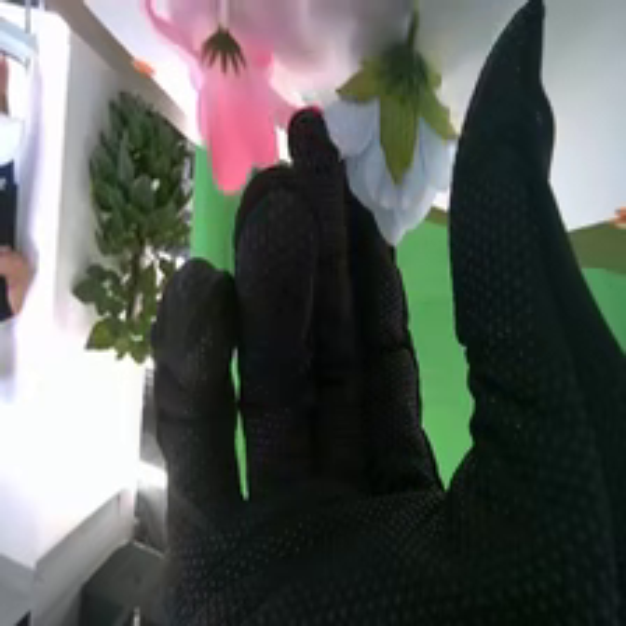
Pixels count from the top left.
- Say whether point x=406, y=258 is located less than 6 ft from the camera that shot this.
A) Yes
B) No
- A) Yes
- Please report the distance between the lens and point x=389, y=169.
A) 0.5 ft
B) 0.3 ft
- B) 0.3 ft
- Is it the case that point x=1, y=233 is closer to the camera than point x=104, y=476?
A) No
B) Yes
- B) Yes
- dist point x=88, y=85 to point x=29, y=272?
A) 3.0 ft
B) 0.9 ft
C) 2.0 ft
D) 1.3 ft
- A) 3.0 ft
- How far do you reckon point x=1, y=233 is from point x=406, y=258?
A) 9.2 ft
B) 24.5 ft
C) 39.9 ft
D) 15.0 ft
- A) 9.2 ft
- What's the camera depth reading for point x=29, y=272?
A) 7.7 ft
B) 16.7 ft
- A) 7.7 ft
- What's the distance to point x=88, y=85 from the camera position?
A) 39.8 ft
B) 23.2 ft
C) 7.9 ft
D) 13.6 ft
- C) 7.9 ft
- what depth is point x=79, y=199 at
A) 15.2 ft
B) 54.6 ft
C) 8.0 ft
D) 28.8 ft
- C) 8.0 ft
